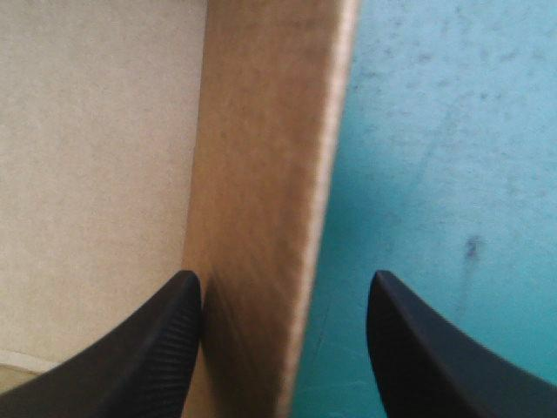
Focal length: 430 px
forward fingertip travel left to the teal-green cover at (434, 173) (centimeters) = 5.5
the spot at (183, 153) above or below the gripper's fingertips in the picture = above
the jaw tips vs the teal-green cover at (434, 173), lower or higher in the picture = lower
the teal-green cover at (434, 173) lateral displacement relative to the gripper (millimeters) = right: 59
